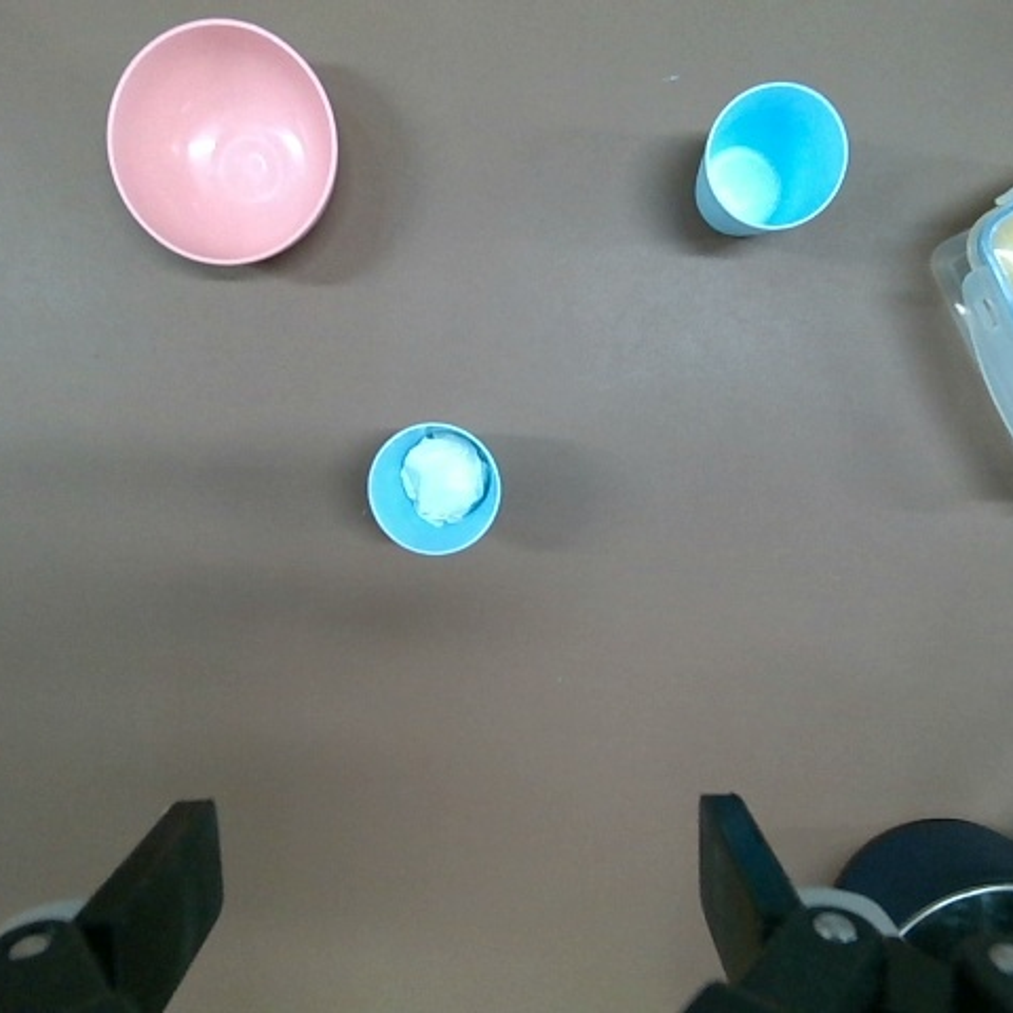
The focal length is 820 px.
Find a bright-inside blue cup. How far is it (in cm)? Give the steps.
Location: (418, 537)
Edges: (368, 488), (501, 488)
Apparent size = 501 − 368 = 133 px
Actual size ≈ 8.3 cm
Distance from the camera = focal length × actual size ÷ apparent size = 820 × 8.3 ÷ 133 = 51.2 cm
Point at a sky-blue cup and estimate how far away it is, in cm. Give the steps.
Location: (775, 153)
Edges: (772, 83), (772, 231)
Apparent size = 231 − 83 = 148 px
Actual size ≈ 8.5 cm
Distance from the camera = focal length × actual size ÷ apparent size = 820 × 8.5 ÷ 148 = 47.1 cm
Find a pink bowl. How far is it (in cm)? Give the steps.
Location: (222, 127)
Edges: (108, 142), (336, 142)
Apparent size = 336 − 108 = 228 px
Actual size ≈ 13.1 cm
Distance from the camera = focal length × actual size ÷ apparent size = 820 × 13.1 ÷ 228 = 47.1 cm
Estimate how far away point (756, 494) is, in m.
0.548
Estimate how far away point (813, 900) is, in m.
0.595
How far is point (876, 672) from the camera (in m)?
0.567
